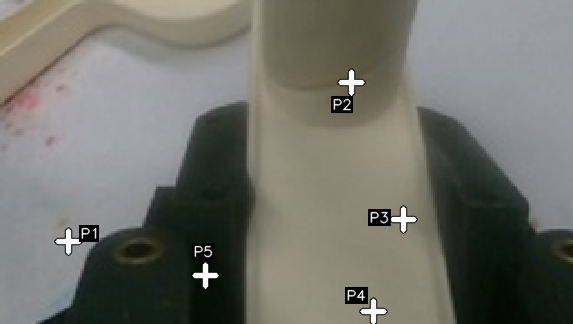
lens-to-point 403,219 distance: 3.4 inches
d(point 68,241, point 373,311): 6.8 inches
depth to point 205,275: 3.2 inches
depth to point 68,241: 8.8 inches
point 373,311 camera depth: 3.1 inches
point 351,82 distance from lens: 3.8 inches
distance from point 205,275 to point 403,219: 1.1 inches
